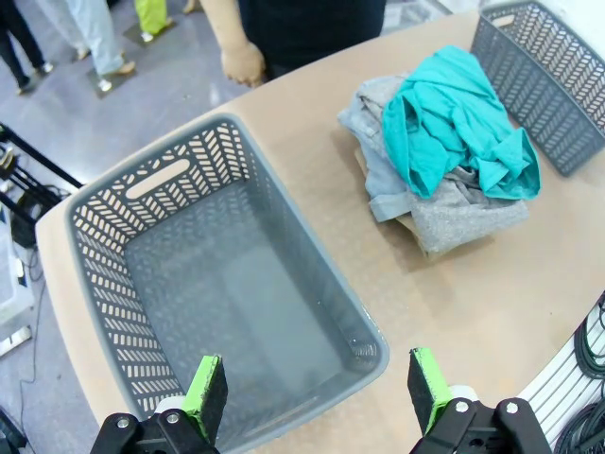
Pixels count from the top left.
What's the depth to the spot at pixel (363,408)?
0.353 m
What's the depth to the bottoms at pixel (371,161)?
0.412 m
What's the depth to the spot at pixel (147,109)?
1.647 m
